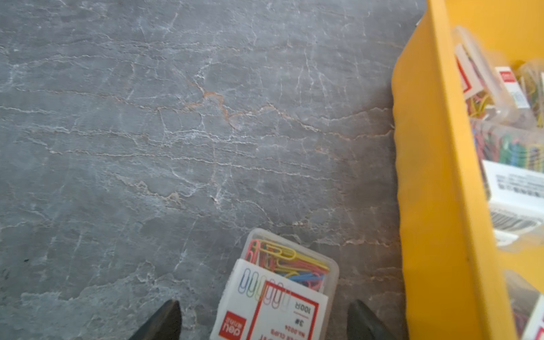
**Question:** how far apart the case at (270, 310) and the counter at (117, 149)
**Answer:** 0.142 m

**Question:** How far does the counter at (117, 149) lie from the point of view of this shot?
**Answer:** 0.158 m

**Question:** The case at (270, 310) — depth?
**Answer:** 0.107 m

